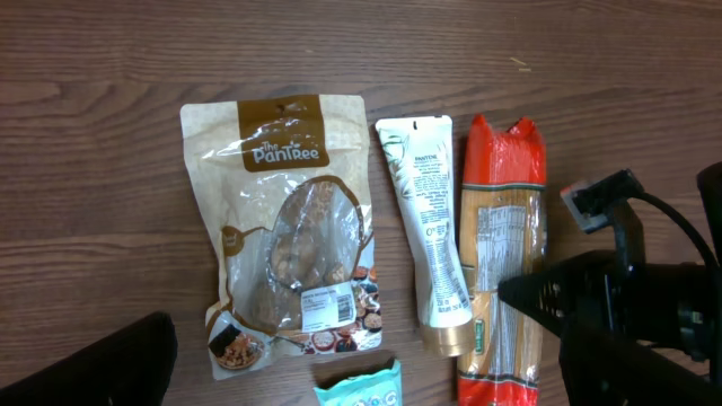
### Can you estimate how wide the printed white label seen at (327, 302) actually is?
1.8 in

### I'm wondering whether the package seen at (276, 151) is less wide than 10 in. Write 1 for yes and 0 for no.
1

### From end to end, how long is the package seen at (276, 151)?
8.5 in

